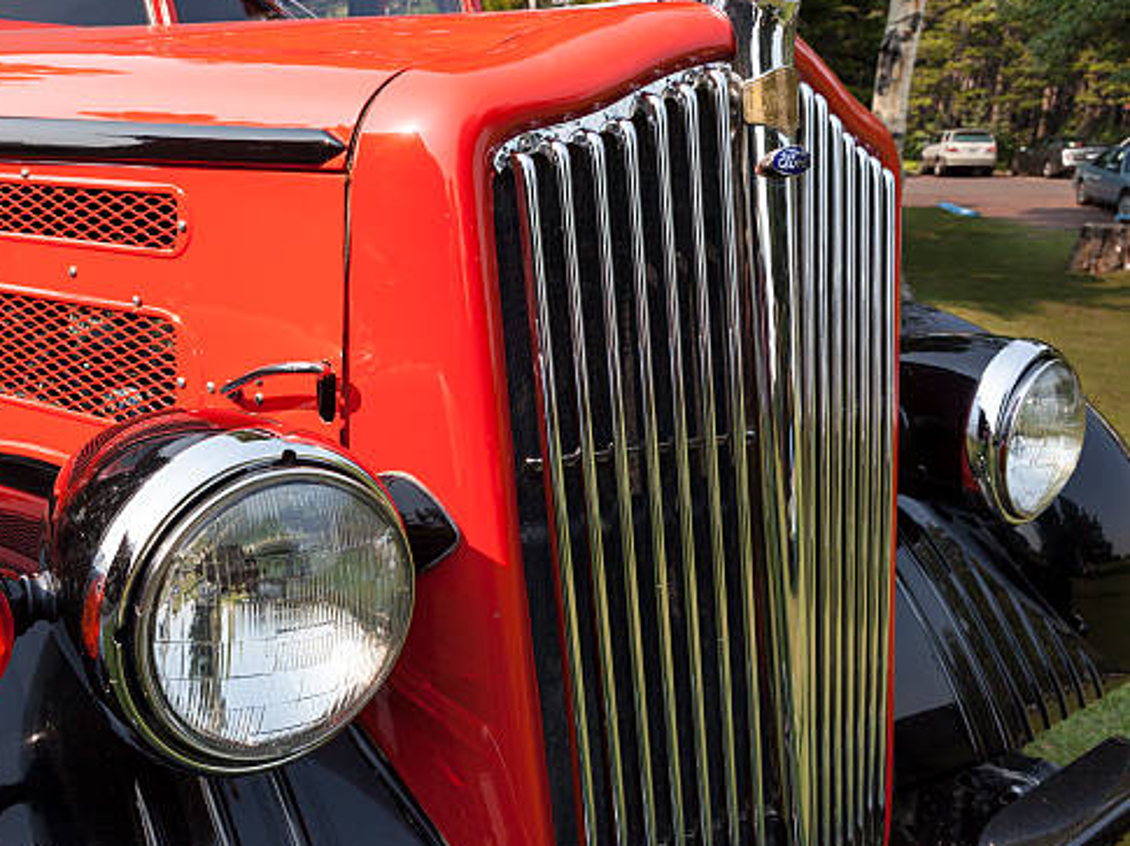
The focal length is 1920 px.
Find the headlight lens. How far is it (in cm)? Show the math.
Location: (273, 614)
Endpoints: (180, 739), (366, 488)
Span in the image = √((366 - 180)² + (739 - 488)²) = 312 px
Actual span ≈ 17.9 cm
Distance = focal length · actual span / span in the image = 1920 · 17.9 / 312 = 110.2 cm
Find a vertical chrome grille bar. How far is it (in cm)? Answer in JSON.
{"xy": [714, 448], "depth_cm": 127.3}
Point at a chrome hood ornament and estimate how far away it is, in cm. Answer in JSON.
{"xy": [765, 71], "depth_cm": 128.7}
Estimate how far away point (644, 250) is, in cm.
122.4
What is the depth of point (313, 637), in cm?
110.6
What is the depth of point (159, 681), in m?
1.076
